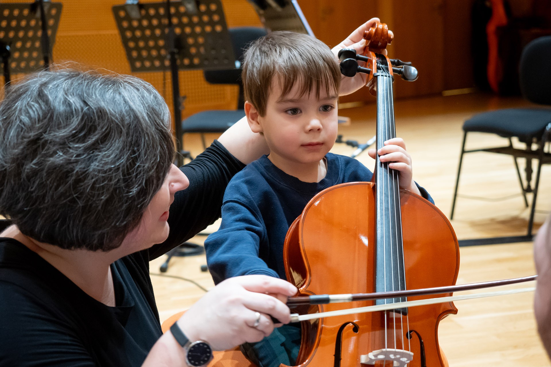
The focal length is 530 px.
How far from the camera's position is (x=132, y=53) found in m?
2.91

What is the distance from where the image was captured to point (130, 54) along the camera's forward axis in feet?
9.52

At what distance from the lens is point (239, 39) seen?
3.81m

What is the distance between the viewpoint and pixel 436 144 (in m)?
5.16

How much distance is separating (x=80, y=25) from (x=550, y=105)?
4864 millimetres

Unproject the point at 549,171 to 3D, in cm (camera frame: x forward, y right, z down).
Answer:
(415, 217, -9)

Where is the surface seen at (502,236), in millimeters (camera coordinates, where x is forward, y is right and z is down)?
(2979, 1286, 300)

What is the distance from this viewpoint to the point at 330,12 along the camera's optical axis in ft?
23.5

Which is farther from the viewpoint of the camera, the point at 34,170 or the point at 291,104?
the point at 291,104

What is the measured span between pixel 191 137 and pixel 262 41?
196 inches

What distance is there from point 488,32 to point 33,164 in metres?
8.05

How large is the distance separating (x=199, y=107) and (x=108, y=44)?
1272mm

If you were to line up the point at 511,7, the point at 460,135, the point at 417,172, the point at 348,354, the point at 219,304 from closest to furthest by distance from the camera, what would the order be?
the point at 219,304
the point at 348,354
the point at 417,172
the point at 460,135
the point at 511,7

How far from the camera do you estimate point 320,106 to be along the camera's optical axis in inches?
43.8

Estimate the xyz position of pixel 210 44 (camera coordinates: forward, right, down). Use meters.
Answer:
(2.79, -0.34, -0.74)

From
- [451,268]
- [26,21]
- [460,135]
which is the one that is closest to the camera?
[451,268]

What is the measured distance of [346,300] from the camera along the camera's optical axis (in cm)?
69

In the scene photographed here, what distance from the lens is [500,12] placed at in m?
7.48

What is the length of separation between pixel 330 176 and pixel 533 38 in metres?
7.05

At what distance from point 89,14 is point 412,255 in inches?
228

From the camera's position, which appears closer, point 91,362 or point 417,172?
point 91,362

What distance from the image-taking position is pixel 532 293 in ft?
7.64

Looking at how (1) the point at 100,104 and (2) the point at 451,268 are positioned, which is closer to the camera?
(1) the point at 100,104
